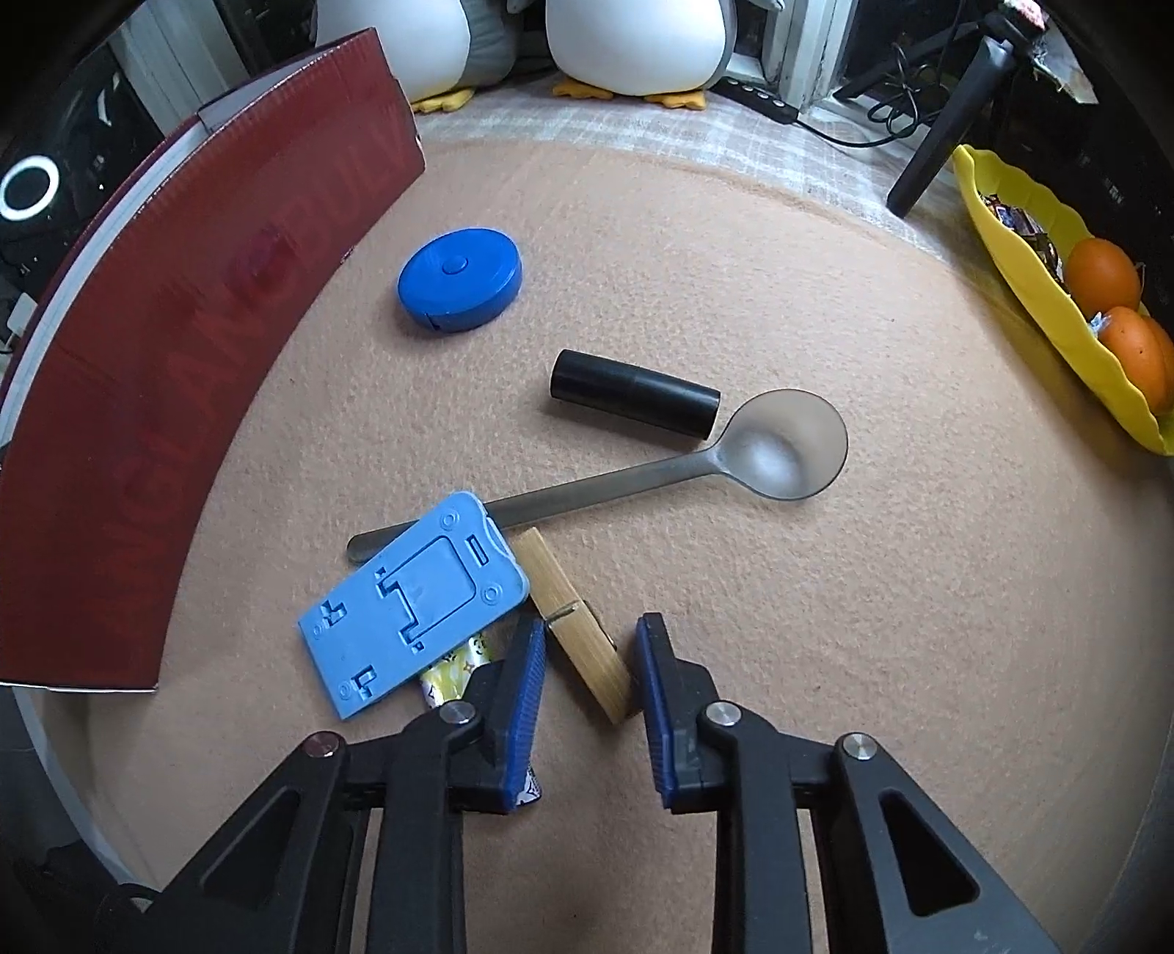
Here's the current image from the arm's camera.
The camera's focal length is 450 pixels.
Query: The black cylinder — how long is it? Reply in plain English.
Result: At full length, the black cylinder measures close to 51 mm.
